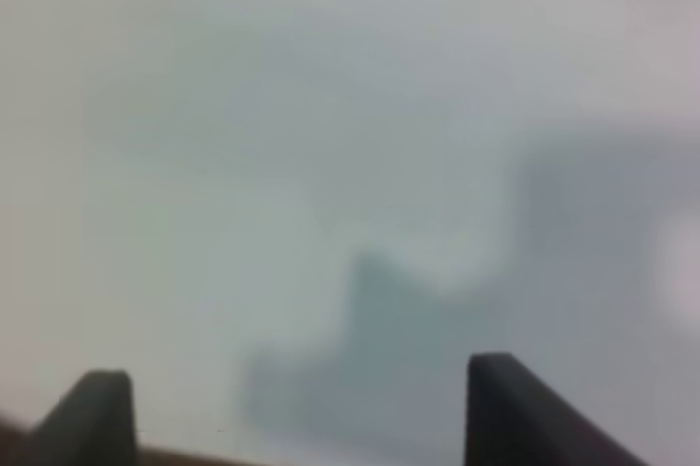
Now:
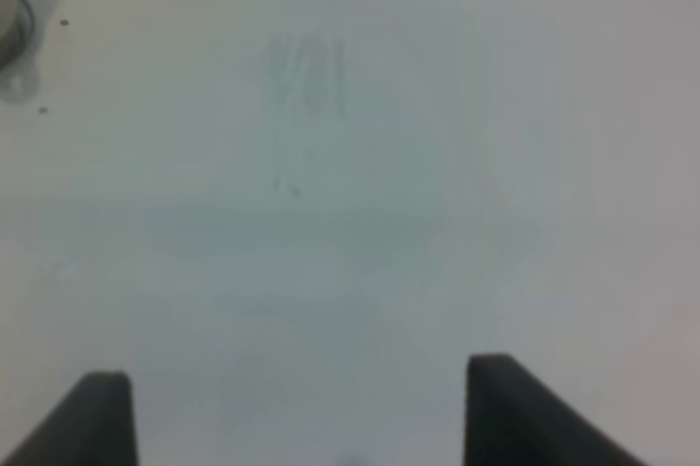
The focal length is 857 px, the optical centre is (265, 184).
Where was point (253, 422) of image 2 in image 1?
[357, 208]
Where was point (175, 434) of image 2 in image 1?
[270, 209]
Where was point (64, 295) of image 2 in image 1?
[156, 32]
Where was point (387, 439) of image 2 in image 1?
[508, 247]
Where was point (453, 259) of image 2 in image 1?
[631, 38]
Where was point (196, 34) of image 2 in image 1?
out of view
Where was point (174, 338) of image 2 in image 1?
[278, 99]
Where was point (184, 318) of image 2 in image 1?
[291, 76]
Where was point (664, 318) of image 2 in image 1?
out of view
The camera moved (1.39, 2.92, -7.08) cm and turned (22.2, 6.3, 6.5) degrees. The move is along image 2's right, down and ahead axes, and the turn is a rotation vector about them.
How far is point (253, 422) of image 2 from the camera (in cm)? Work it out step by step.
In image 1: (357, 208)
Lens distortion: small
Without the rotation = (357, 208) rotated by (-22.2, -6.3, -6.5) degrees = (288, 554)
Shift in y = 554 - 422 = 132 px
Pixels from centre = 554 - 184 = 370 px
Depth = (focal length * move down - pixels from centre * move ahead) / shift = (857 * 2.92 - 370 * (-7.08)) / 132 = (2502.44 - (-2619.6)) / 132 = 5122.04 / 132 = 38.8 cm
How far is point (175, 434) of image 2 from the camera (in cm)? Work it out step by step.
In image 1: (270, 209)
Lens distortion: small
Without the rotation = (270, 209) rotated by (-22.2, -6.3, -6.5) degrees = (194, 569)
Shift in y = 569 - 434 = 135 px
Pixels from centre = 569 - 184 = 385 px
Depth = (focal length * move down - pixels from centre * move ahead) / shift = (857 * 2.92 - 385 * (-7.08)) / 135 = (2502.44 - (-2725.8)) / 135 = 5228.24 / 135 = 38.7 cm
